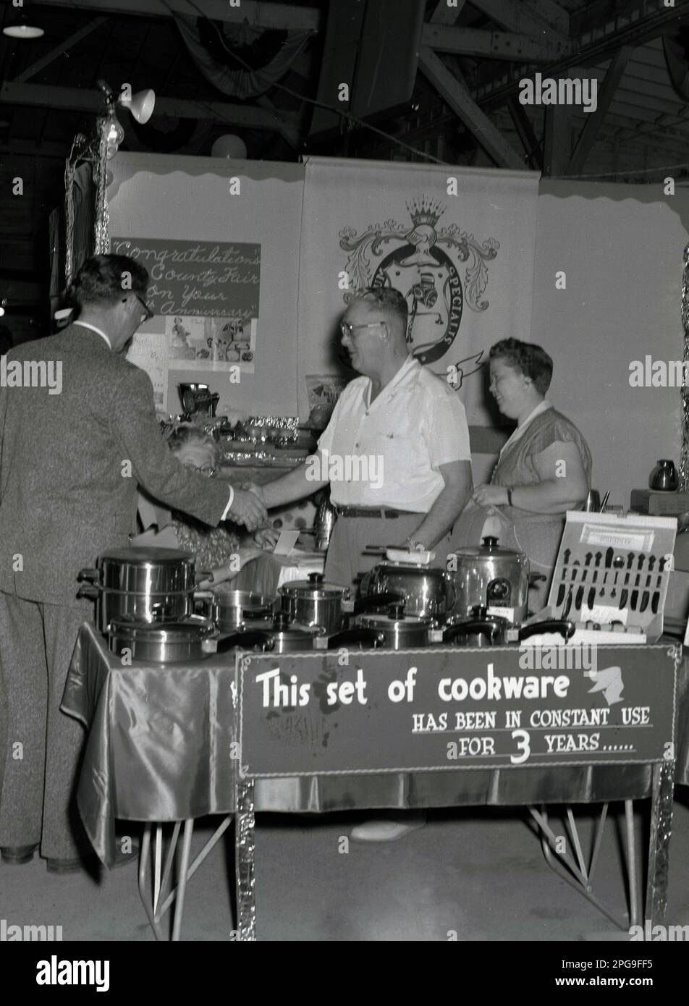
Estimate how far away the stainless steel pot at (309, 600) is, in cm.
270.3
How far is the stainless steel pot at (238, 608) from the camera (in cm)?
281.6
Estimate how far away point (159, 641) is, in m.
2.41
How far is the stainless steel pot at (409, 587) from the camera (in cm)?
278.1
